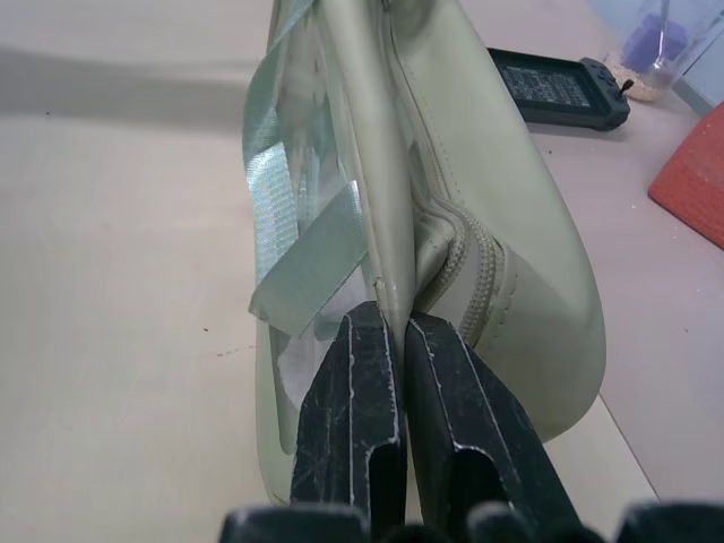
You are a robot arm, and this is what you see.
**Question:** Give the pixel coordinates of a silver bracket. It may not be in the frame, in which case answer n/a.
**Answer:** n/a

